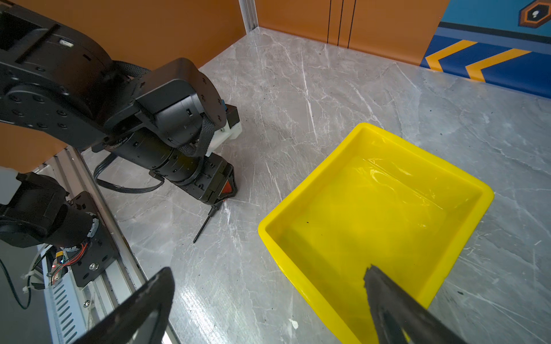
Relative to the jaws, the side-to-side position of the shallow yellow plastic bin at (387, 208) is 0.192 m to the right.
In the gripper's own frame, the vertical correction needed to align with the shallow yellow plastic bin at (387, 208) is 0.108 m down.
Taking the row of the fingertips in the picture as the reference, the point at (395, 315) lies below it.
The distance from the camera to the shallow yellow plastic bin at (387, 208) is 0.308 m.
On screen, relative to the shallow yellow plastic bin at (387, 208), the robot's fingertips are lower.
